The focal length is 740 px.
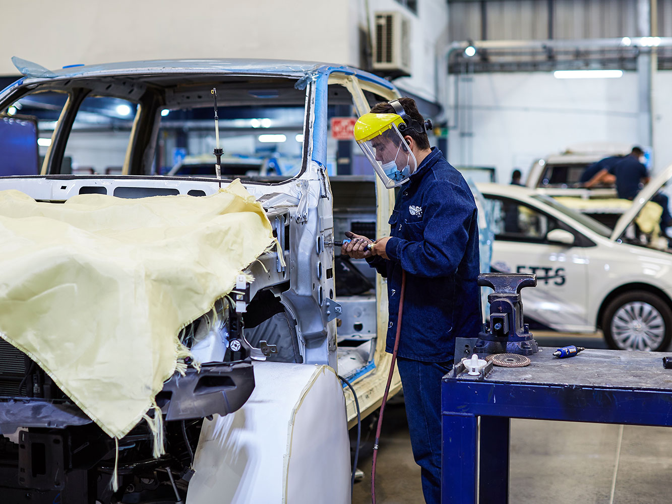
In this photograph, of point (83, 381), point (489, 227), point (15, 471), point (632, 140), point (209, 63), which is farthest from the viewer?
point (632, 140)

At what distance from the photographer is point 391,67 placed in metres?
11.0

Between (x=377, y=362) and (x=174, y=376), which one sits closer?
(x=174, y=376)

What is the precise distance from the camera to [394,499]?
12.7ft

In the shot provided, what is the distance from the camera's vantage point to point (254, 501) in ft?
7.43

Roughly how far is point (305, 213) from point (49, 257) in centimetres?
123

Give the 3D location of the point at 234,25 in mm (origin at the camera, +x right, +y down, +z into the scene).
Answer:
(-1405, -3134, 10293)

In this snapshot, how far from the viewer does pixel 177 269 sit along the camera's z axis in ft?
6.86

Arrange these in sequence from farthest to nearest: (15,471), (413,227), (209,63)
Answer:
(209,63) > (413,227) > (15,471)

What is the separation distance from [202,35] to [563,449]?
25.7 feet

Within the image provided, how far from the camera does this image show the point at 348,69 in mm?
3948

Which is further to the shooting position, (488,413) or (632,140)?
(632,140)

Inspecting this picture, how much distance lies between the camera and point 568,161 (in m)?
12.5

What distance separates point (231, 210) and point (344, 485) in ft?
3.81

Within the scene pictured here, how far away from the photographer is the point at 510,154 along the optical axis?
19.4 metres

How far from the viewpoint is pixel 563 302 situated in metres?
7.32

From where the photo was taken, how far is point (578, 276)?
727cm

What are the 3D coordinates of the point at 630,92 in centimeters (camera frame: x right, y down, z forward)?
(741, -400, 1877)

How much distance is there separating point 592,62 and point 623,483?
16551mm

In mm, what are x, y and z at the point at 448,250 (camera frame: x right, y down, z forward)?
(439, -7, 2896)

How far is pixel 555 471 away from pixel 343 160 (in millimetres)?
7816

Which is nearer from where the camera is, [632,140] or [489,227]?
[489,227]

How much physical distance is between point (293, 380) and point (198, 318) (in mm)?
455
